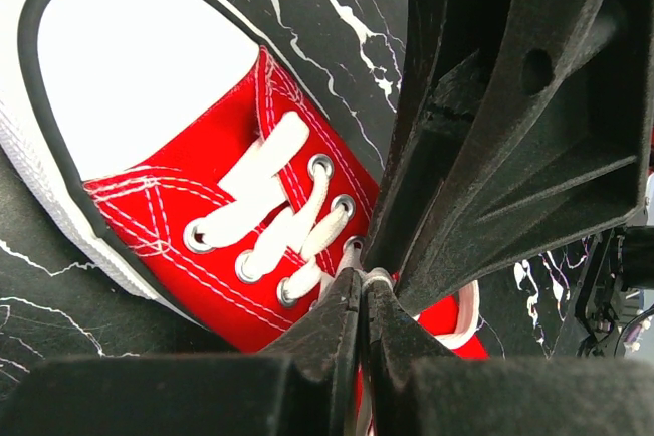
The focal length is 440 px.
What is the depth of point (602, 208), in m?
0.131
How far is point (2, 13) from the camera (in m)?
0.091
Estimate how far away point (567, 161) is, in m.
0.120
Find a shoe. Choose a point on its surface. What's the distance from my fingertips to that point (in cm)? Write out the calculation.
Where the fingertips would meet: pixel (363, 282), depth ≈ 14.9 cm
Shoe: pixel (190, 170), depth ≈ 11.6 cm
Ahead = object depth - fingertip depth = 11.6 - 14.9 = -3.3 cm
Right of the fingertips ≈ -4.6 cm
Down from the fingertips ≈ -3.4 cm
Distance = √(ahead² + right² + down²) = √((-3.3)² + (-4.6)² + (-3.4)²) = 6.6 cm
